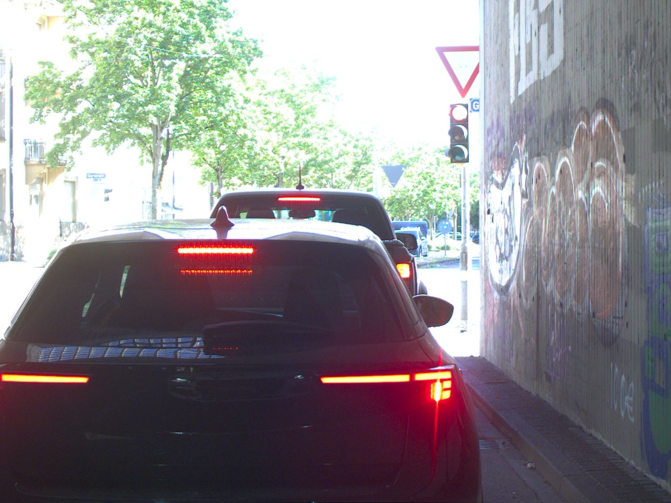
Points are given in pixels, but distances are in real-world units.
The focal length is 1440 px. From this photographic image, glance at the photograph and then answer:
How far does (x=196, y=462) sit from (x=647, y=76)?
4.85 metres

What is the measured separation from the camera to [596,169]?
32.4 feet

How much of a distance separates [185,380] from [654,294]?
4.35 m

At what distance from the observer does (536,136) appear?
1264 cm

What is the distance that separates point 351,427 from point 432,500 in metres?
0.38

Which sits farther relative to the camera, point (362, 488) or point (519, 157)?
point (519, 157)

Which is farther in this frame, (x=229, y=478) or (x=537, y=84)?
(x=537, y=84)

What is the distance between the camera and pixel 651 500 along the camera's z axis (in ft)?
25.1

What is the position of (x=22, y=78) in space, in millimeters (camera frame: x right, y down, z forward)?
(-13191, -7230, 60585)

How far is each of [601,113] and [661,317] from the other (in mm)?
2119

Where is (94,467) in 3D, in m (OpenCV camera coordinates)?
(-0.72, 0.64, 4.31)

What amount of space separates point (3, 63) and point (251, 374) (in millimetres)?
56596

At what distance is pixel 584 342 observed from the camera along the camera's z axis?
10.4 meters

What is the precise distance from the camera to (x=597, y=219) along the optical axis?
985 centimetres

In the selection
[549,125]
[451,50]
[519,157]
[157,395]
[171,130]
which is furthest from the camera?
[171,130]

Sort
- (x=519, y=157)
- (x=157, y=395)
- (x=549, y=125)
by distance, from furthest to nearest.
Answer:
(x=519, y=157), (x=549, y=125), (x=157, y=395)

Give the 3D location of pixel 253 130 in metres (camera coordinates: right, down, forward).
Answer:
(-3.45, -5.02, 60.23)

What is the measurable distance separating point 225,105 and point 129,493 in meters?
56.3

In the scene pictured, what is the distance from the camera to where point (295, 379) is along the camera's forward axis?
14.4ft

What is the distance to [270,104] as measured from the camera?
6941 centimetres

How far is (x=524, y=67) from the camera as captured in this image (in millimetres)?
13413

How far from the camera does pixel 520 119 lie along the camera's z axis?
13.7 m

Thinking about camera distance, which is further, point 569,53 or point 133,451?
point 569,53
